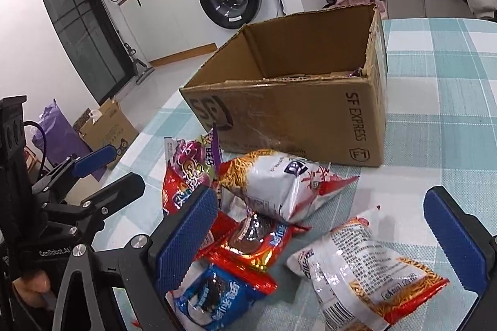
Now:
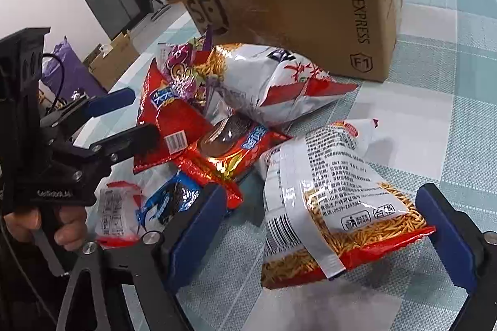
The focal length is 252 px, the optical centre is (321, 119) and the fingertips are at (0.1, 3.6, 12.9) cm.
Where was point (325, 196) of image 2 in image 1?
[366, 282]
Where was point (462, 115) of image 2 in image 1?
[450, 186]
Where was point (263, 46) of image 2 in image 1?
[275, 155]
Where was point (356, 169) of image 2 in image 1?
[379, 255]
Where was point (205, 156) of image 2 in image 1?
[237, 253]
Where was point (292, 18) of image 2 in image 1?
[295, 122]
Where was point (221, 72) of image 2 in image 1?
[243, 184]
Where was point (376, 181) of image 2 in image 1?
[395, 258]
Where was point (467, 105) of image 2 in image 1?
[454, 176]
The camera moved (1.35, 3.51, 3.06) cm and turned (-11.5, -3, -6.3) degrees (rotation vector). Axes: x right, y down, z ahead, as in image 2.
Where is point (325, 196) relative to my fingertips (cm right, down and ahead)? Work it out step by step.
In image 1: (366, 282)
Lens distortion: too large to triangulate
Depth by eye ≈ 9.9 cm
Right of the camera = (x - centre x) · depth / focal length = (325 - 321) · 9.9 / 252 = 0.2 cm
Down from the camera = (y - centre y) · depth / focal length = (196 - 119) · 9.9 / 252 = 3.0 cm
From the fingertips = (right, down, depth) - fingertips = (0.2, 3.0, 9.9) - (0.1, 3.6, 12.9) = (0.1, -0.6, -3.0) cm
Would the fingertips close on that exact spot? maybe
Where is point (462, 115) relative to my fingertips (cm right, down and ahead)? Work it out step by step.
In image 1: (450, 186)
Lens distortion: too large to triangulate
Depth by eye ≈ 16.7 cm
Right of the camera ≈ 10.5 cm
Down from the camera ≈ -0.3 cm
From the fingertips = (right, down, depth) - fingertips = (10.5, -0.3, 16.7) - (0.1, 3.6, 12.9) = (10.4, -3.9, 3.8) cm
Would the fingertips close on that exact spot? no
